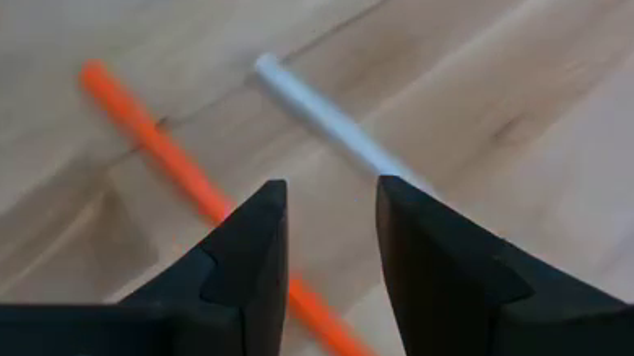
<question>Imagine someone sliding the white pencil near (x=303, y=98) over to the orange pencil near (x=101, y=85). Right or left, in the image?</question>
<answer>left</answer>
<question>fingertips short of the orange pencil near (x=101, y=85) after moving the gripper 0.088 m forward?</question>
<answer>no</answer>
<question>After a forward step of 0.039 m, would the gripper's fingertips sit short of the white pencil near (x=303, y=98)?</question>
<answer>yes</answer>
